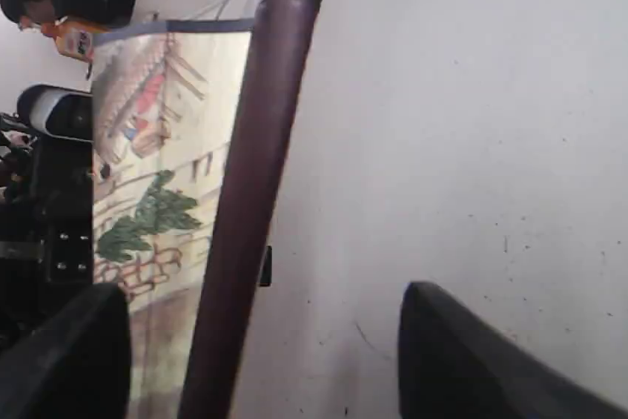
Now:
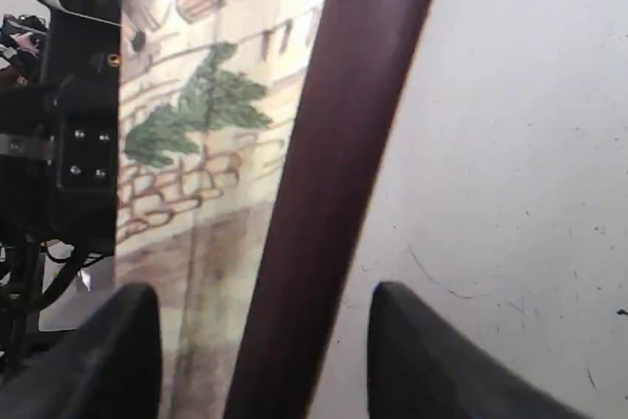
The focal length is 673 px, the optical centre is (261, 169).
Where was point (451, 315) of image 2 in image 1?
[387, 379]
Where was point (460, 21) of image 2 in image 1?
[387, 125]
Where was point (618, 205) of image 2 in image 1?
[499, 277]
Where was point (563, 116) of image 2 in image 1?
[460, 205]
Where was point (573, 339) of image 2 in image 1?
hidden
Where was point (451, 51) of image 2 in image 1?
[381, 150]
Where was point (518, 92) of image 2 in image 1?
[429, 185]
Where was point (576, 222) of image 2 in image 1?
[472, 292]
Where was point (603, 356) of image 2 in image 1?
hidden
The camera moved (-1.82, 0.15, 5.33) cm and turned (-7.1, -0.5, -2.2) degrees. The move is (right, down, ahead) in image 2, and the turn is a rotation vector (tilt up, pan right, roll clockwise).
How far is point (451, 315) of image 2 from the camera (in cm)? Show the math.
Same point in image 1: (387, 379)
Lens distortion: small
With the camera's turn undone = (387, 379) rotated by (7.1, 0.5, 2.2) degrees = (383, 295)
Disparity in x = 383 - 451 = -68 px
Pixels from centre = 383 - 261 = 122 px
Depth = (focal length × move right - pixels from centre × move ahead) / disparity = (673 × (-1.82) - 122 × 5.33) / (-68) = (-1224.86 - 650.26) / (-68) = -1875.12 / (-68) = 27.6 cm
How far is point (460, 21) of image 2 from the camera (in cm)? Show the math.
Same point in image 1: (387, 125)
Lens distortion: small
With the camera's turn undone = (387, 125) rotated by (7.1, 0.5, 2.2) degrees = (398, 45)
Disparity in x = 398 - 460 = -62 px
Pixels from centre = 398 - 261 = 137 px
Depth = (focal length × move right - pixels from centre × move ahead) / disparity = (673 × (-1.82) - 137 × 5.33) / (-62) = (-1224.86 - 730.21) / (-62) = -1955.07 / (-62) = 31.5 cm
